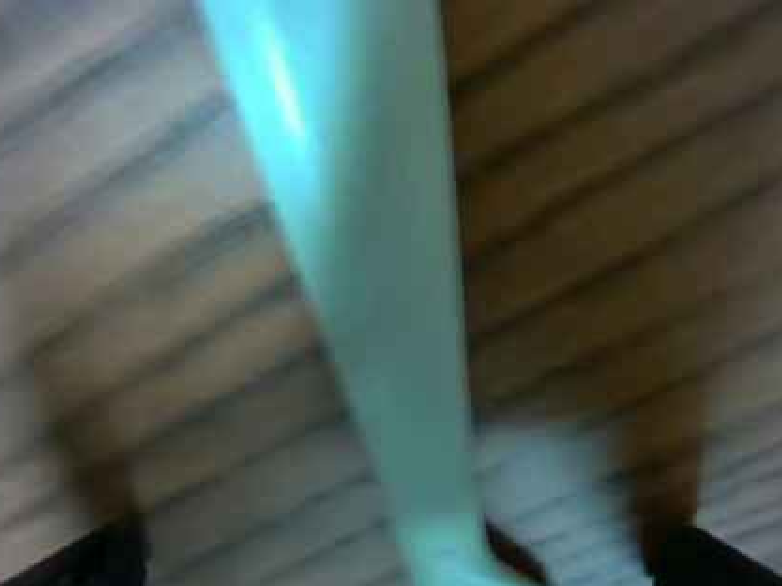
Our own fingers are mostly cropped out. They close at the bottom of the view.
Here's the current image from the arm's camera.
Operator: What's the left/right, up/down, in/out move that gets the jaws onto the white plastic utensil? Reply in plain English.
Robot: Move the gripper 0.6 centimeters left, 7.1 centimeters up and 0.2 centimeters back.
